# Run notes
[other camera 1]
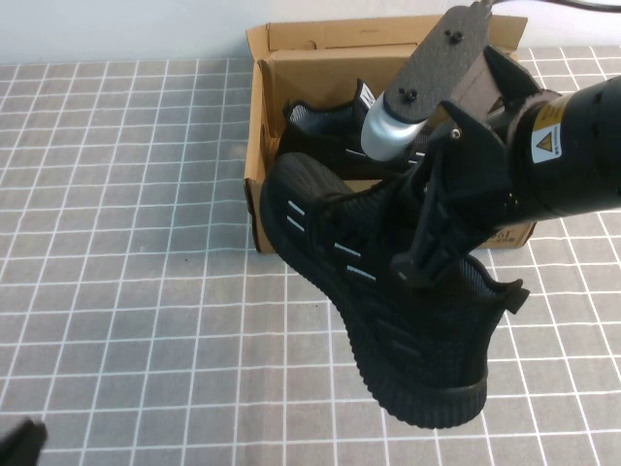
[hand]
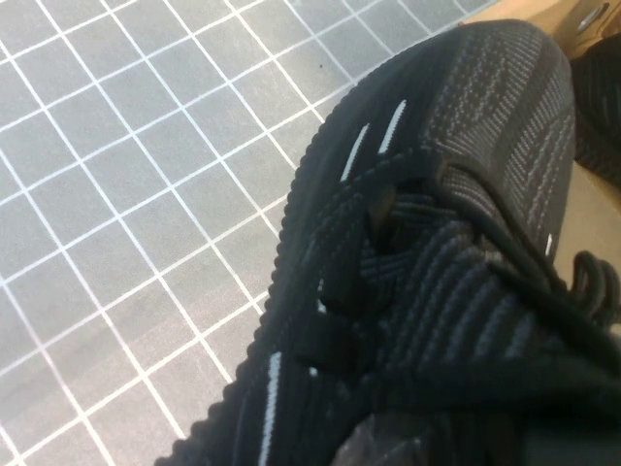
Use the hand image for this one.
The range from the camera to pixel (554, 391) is 9 centimeters.
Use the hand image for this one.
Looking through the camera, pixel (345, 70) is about 44 centimeters away.
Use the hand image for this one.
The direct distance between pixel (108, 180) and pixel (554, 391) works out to 35 centimeters.
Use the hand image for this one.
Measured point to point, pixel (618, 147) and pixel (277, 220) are 23 centimeters apart.
